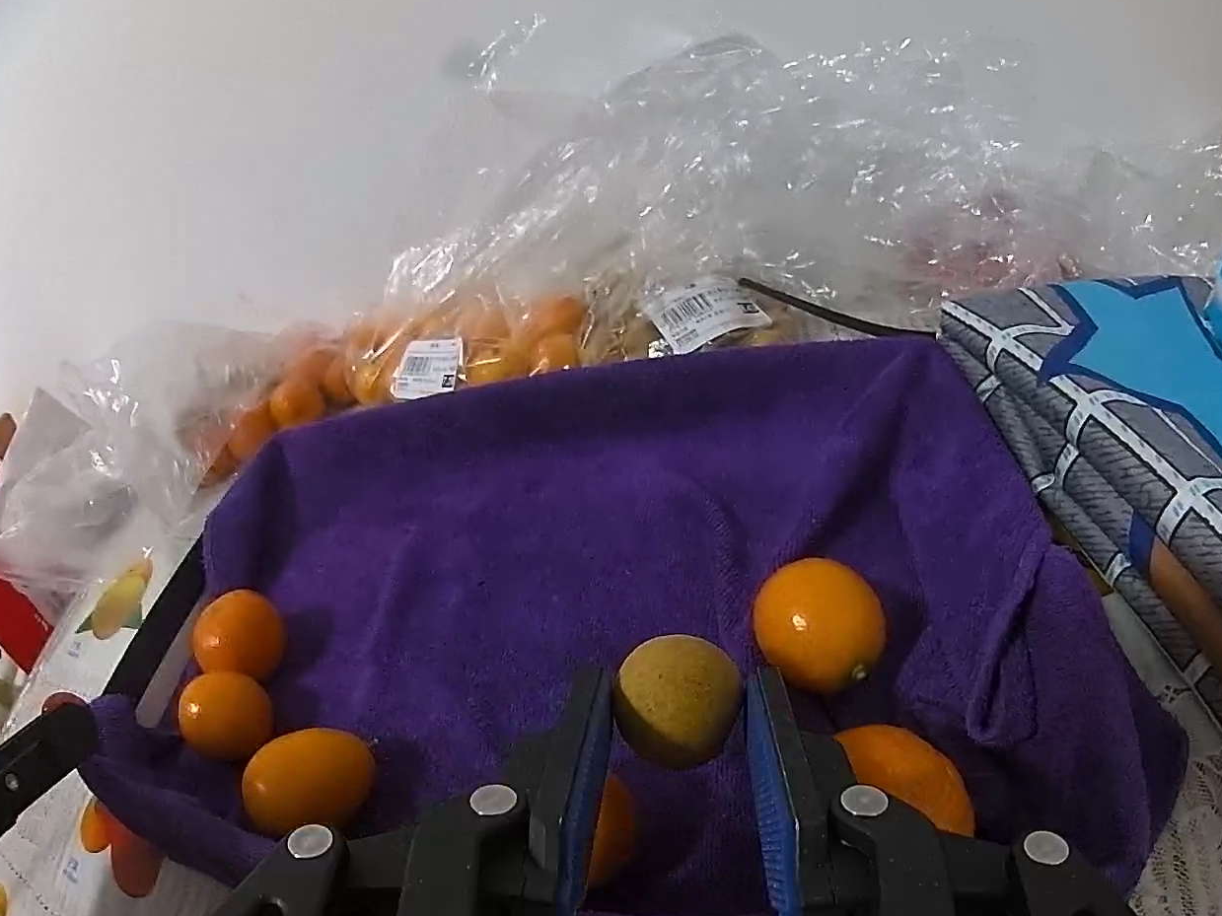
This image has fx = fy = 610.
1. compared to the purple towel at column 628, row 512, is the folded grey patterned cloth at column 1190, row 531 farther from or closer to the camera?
closer
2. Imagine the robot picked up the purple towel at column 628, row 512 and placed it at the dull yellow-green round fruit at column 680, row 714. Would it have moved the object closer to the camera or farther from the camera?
closer
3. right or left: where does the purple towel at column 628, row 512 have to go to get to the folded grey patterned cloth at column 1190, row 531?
right
